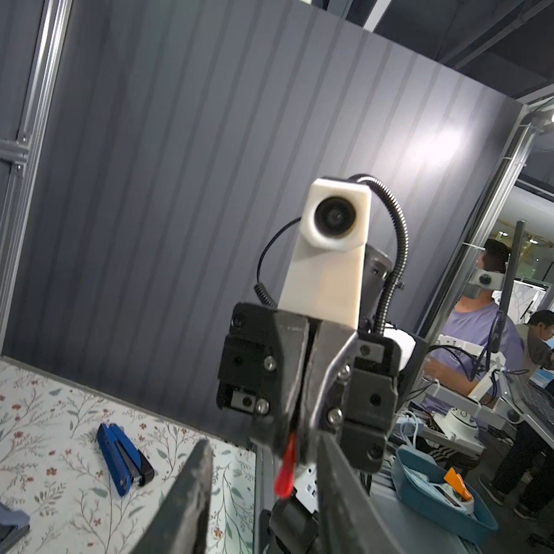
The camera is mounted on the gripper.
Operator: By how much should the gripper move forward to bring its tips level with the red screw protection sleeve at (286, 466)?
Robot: approximately 2.4 centimetres
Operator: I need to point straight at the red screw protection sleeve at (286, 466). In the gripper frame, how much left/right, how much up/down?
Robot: right 1.2 centimetres, then down 4.2 centimetres
